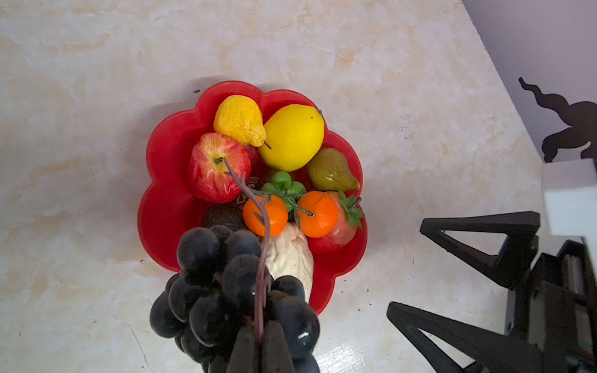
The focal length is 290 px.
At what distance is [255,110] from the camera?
320 millimetres

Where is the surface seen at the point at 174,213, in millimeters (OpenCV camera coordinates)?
(-131, 26, 291)

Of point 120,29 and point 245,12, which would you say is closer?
point 120,29

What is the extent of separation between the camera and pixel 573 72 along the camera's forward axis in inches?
23.13

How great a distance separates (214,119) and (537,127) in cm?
64.5

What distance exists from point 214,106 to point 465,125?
432mm

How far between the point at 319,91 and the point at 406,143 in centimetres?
15.6

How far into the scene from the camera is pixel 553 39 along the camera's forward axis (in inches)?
23.55

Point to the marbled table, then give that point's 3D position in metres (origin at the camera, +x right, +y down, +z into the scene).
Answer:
(13, 109), at (-0.310, -0.079, 0.274)

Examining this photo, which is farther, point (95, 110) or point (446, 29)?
point (446, 29)

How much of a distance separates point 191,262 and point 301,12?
457mm

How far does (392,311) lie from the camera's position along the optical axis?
0.222m

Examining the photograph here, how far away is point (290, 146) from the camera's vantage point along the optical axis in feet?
1.062

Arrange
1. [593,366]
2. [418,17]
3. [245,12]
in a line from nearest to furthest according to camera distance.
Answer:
1. [593,366]
2. [245,12]
3. [418,17]

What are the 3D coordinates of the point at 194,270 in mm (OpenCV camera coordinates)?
(-44, 33, 119)

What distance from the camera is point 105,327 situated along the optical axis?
0.266 metres

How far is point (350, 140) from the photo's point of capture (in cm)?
44.2

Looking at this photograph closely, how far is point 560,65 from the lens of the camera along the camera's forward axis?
599mm
